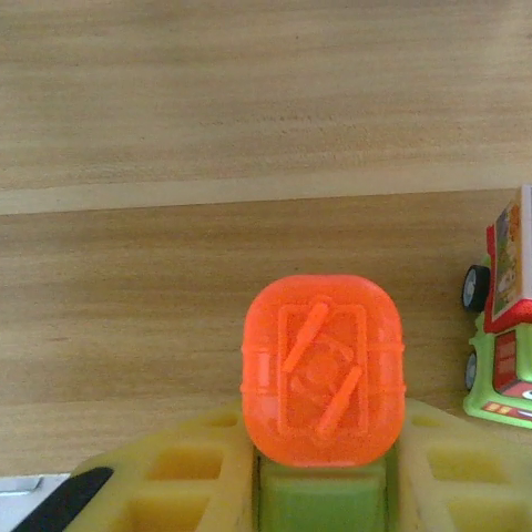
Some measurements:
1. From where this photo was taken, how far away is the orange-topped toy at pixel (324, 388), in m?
0.062 meters
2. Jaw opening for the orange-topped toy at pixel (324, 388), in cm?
2.3 centimeters
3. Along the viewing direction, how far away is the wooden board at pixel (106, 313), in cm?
12.7 centimeters
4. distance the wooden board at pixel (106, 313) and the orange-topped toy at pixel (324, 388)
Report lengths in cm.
9.0 centimeters
